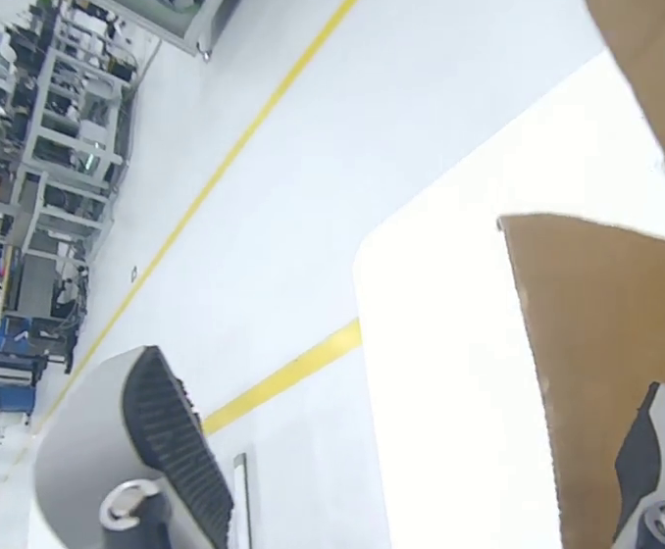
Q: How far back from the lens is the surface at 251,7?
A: approximately 294.3cm
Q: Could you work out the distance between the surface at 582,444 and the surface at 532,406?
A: approximately 31.1cm
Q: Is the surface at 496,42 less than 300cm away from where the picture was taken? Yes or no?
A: yes
